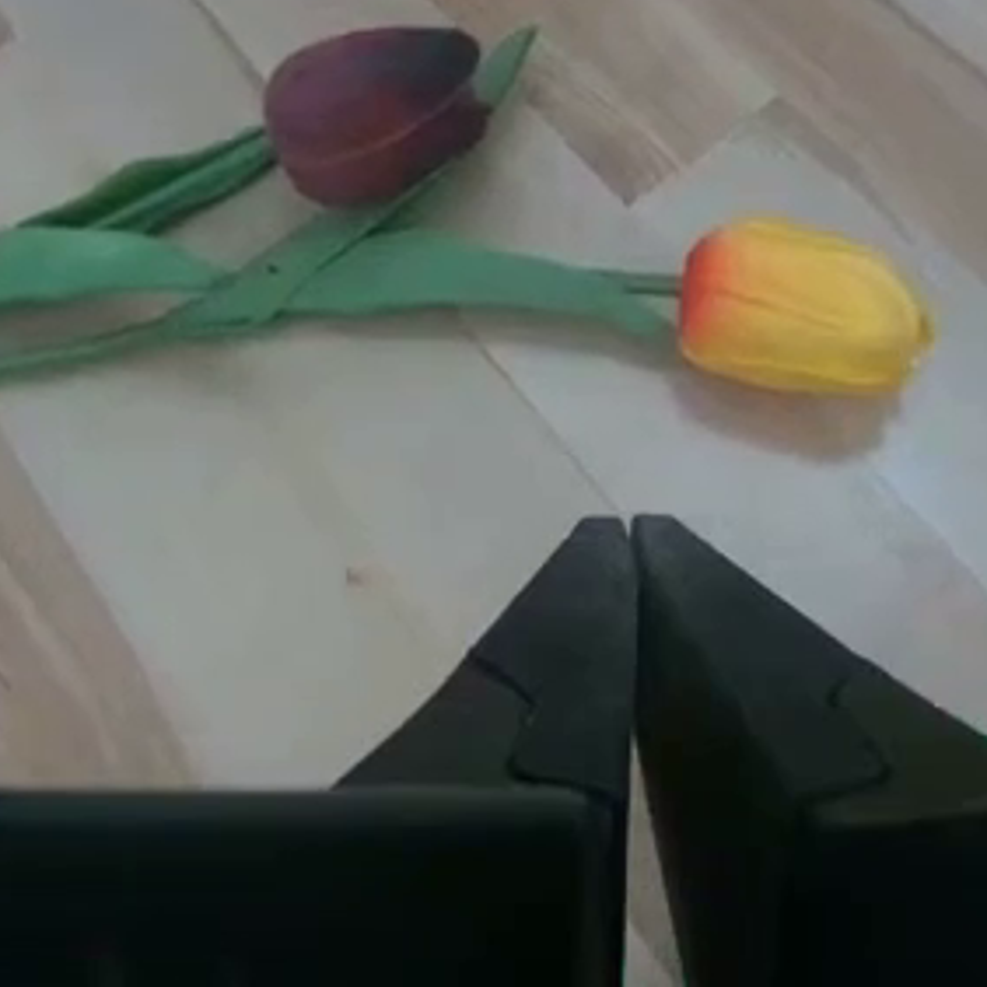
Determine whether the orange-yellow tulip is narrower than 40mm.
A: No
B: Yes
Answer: B
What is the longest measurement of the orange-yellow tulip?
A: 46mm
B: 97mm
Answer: A
